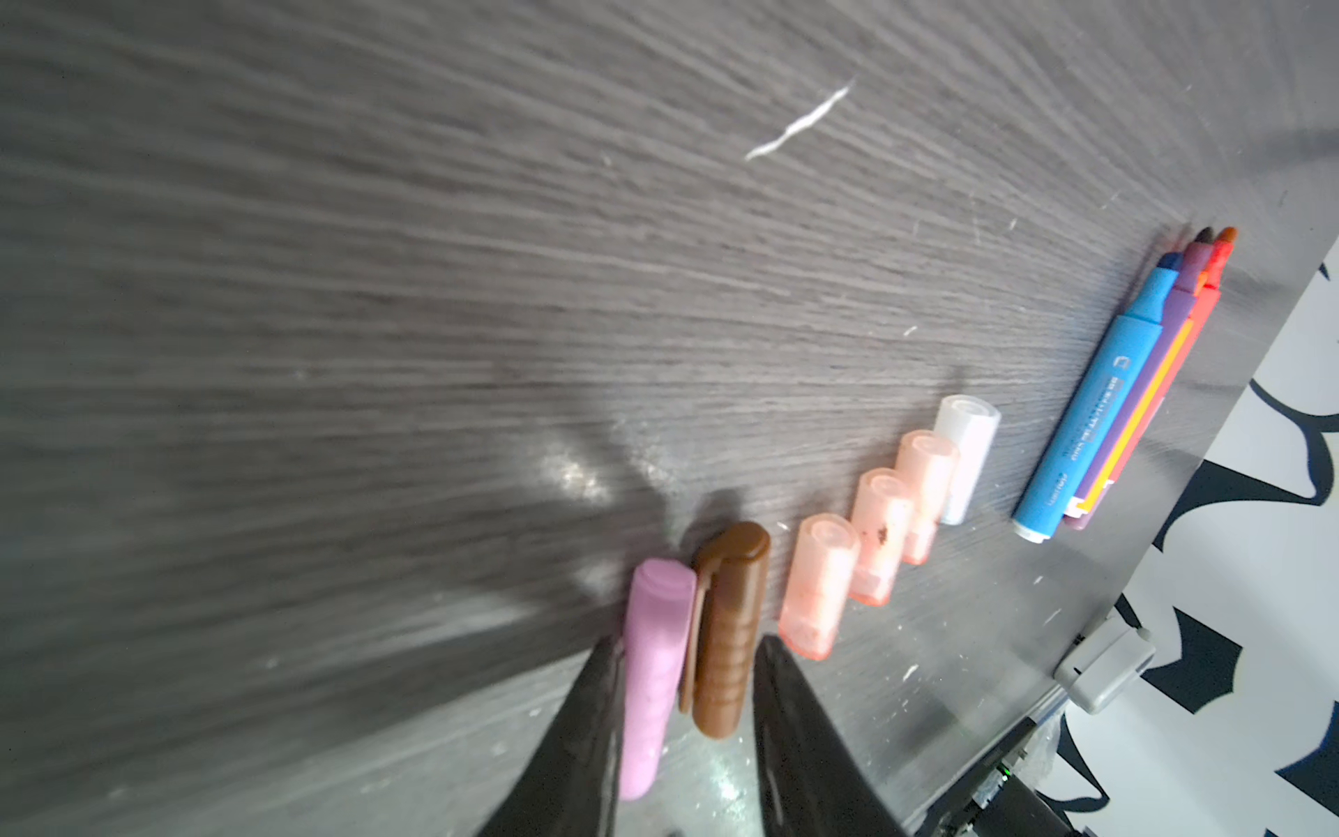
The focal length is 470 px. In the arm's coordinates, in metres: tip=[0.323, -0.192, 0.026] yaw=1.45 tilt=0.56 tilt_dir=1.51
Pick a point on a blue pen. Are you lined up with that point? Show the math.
Blue pen: pixel (1137, 329)
Where the gripper would land: (671, 653)
Offset right in the image ≈ 0.216 m
Offset up in the image ≈ 0.030 m
Image right, in the arm's axes = (cos(yaw), sin(yaw)) = (cos(1.45), sin(1.45)) = (0.121, 0.993)
Image up, in the arm's axes = (-sin(yaw), cos(yaw)) = (-0.993, 0.121)
Move = offset right · image right + offset up · image up = 0.216 · (0.121, 0.993) + 0.030 · (-0.993, 0.121) = (-0.004, 0.218) m
Target = tip + move = (0.323, -0.192) + (-0.004, 0.218) = (0.319, 0.026) m
Length of the move = √((-0.004)² + 0.218²) = 0.218 m
Lined up (within 0.02 m)? 0.218 ≥ 0.02, so no
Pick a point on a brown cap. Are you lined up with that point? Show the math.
Brown cap: pixel (732, 559)
Where the gripper would land: (671, 653)
Offset right in the image ≈ 0.017 m
Offset up in the image ≈ 0.013 m
Image right, in the arm's axes = (cos(yaw), sin(yaw)) = (cos(1.45), sin(1.45)) = (0.121, 0.993)
Image up, in the arm's axes = (-sin(yaw), cos(yaw)) = (-0.993, 0.121)
Move = offset right · image right + offset up · image up = 0.017 · (0.121, 0.993) + 0.013 · (-0.993, 0.121) = (-0.011, 0.018) m
Target = tip + move = (0.323, -0.192) + (-0.011, 0.018) = (0.312, -0.174) m
Length of the move = √((-0.011)² + 0.018²) = 0.021 m
Lined up (within 0.02 m)? 0.021 ≥ 0.02, so no
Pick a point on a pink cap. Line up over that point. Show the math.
Pink cap: pixel (662, 594)
Where the gripper would land: (671, 653)
Offset right in the image ≈ -0.001 m
Offset up in the image ≈ 0.014 m
Image right, in the arm's axes = (cos(yaw), sin(yaw)) = (cos(1.45), sin(1.45)) = (0.121, 0.993)
Image up, in the arm's axes = (-sin(yaw), cos(yaw)) = (-0.993, 0.121)
Move = offset right · image right + offset up · image up = -0.001 · (0.121, 0.993) + 0.014 · (-0.993, 0.121) = (-0.014, 0.001) m
Target = tip + move = (0.323, -0.192) + (-0.014, 0.001) = (0.309, -0.191) m
Length of the move = √((-0.014)² + 0.001²) = 0.014 m
Lined up before moving (within 0.02 m)? 0.014 < 0.02, so yes
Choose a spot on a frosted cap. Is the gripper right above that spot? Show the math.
Frosted cap: pixel (969, 420)
Where the gripper would land: (671, 653)
Offset right in the image ≈ 0.099 m
Offset up in the image ≈ 0.024 m
Image right, in the arm's axes = (cos(yaw), sin(yaw)) = (cos(1.45), sin(1.45)) = (0.121, 0.993)
Image up, in the arm's axes = (-sin(yaw), cos(yaw)) = (-0.993, 0.121)
Move = offset right · image right + offset up · image up = 0.099 · (0.121, 0.993) + 0.024 · (-0.993, 0.121) = (-0.012, 0.101) m
Target = tip + move = (0.323, -0.192) + (-0.012, 0.101) = (0.311, -0.091) m
Length of the move = √((-0.012)² + 0.101²) = 0.102 m
Lined up (within 0.02 m)? 0.102 ≥ 0.02, so no
